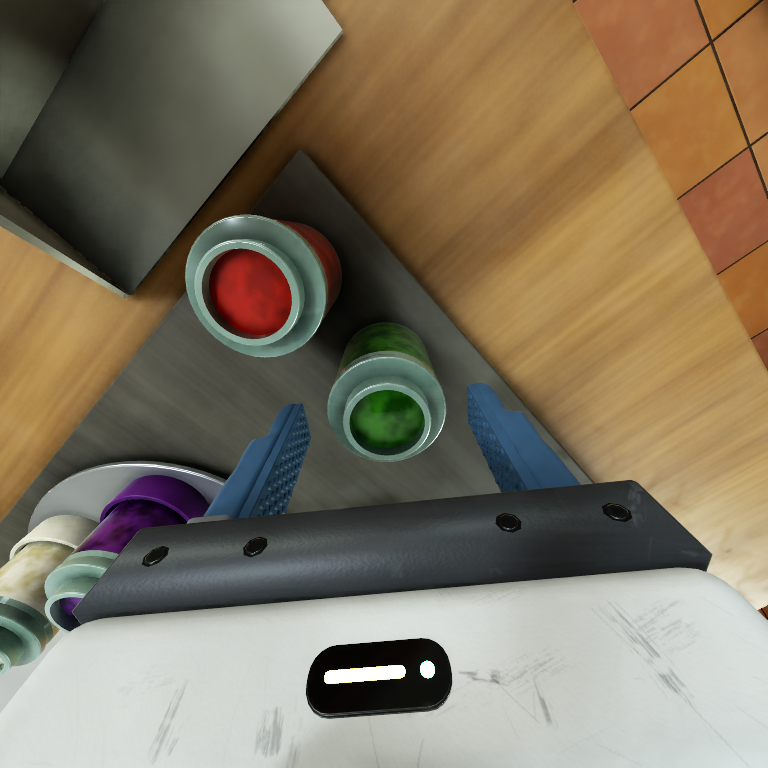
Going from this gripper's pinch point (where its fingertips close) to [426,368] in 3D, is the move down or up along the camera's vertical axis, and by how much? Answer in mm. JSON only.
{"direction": "up", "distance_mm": 21}

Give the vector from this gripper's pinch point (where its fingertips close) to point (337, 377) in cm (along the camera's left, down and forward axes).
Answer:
(2.4, -1.7, 0.2)

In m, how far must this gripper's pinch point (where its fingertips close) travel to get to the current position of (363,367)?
0.03

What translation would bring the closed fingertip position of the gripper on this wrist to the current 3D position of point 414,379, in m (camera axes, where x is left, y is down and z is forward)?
(-0.013, -0.016, -0.008)

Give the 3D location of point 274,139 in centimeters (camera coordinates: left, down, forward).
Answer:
(6.0, -13.4, 18.7)

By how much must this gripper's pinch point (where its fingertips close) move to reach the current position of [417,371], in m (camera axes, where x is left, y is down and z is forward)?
(-0.014, -0.019, -0.009)

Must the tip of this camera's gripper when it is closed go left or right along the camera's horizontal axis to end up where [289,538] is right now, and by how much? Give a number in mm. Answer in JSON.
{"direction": "left", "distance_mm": 20}

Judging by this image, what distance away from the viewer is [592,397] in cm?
25.1

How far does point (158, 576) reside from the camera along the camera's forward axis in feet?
0.21

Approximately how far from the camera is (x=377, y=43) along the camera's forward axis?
0.17 metres

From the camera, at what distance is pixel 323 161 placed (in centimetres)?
19.1

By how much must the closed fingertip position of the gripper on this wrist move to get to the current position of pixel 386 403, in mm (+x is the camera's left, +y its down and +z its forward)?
(0, -5, -8)

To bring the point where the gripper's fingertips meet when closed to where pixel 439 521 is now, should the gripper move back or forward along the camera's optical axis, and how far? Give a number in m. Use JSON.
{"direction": "back", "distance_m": 0.095}

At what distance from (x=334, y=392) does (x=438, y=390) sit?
48 millimetres

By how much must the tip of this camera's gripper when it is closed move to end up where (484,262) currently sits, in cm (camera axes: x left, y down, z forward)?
(-6.2, -8.9, 5.0)

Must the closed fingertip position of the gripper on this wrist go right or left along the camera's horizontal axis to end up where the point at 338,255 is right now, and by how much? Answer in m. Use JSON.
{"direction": "left", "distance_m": 0.028}

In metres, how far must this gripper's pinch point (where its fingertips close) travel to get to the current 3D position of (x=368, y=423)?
0.01

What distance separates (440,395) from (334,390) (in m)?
0.05

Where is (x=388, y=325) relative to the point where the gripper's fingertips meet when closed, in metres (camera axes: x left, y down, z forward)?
(-0.002, -0.049, 0.042)

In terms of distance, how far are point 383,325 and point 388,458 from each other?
0.08 meters
